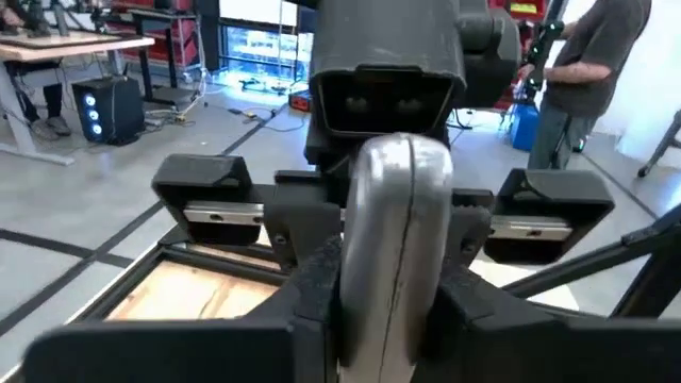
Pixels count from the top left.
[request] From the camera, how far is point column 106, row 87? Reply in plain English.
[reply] Point column 106, row 87 appears at a camera distance of 271.2 cm.
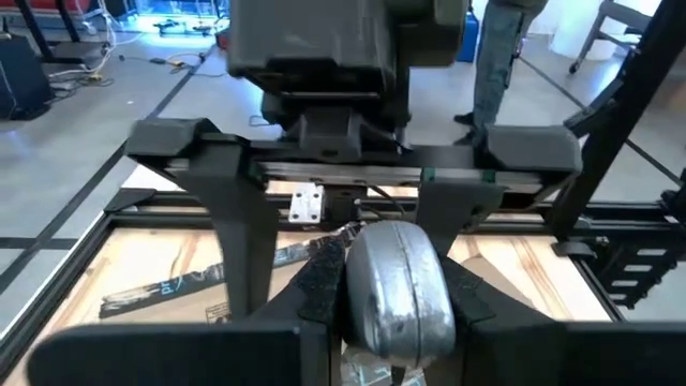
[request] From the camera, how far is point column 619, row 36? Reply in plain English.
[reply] Point column 619, row 36 appears at a camera distance of 335.7 cm.
